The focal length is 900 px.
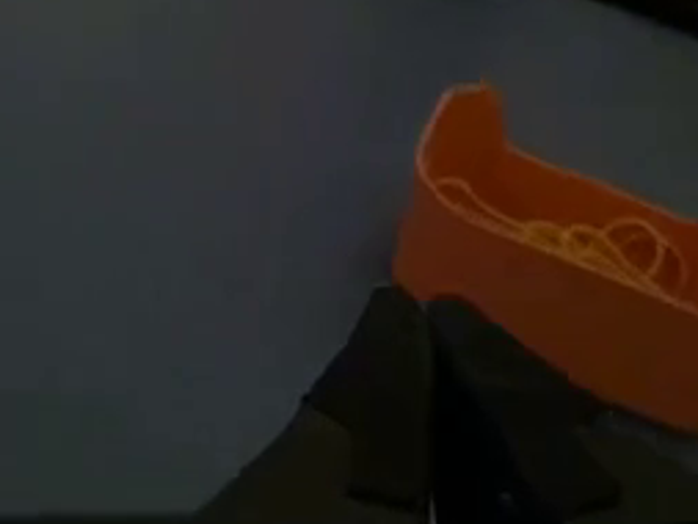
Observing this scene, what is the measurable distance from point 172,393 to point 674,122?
392 mm

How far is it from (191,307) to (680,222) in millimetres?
205

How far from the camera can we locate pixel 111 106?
1.282 feet

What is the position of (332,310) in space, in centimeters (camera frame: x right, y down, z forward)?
(-0.6, 1.7, 33.1)

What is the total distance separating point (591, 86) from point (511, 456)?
520 millimetres

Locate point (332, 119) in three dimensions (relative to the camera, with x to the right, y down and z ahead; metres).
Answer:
(-0.008, -0.070, 0.436)

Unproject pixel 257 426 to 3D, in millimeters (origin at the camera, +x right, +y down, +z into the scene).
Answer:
(-28, 50, 278)

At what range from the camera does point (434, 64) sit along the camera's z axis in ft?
1.686

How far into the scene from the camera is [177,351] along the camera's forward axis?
0.293 metres

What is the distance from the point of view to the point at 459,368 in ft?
0.282

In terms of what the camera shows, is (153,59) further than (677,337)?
Yes

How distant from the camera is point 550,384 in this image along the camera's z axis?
0.267 feet

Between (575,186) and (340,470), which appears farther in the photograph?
(575,186)

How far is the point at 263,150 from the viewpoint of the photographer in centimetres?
39.7

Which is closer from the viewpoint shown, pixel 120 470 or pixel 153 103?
pixel 120 470

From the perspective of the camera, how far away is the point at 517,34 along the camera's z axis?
587 millimetres

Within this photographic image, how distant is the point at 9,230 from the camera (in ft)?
1.027

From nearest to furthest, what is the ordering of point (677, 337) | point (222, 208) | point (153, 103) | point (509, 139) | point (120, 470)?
point (120, 470), point (677, 337), point (222, 208), point (153, 103), point (509, 139)

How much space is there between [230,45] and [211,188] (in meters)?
0.130

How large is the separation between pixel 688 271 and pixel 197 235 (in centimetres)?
20.6

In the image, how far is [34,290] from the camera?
29.5 cm

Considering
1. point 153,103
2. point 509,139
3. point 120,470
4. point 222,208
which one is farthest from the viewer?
point 509,139

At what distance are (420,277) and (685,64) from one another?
0.407 meters
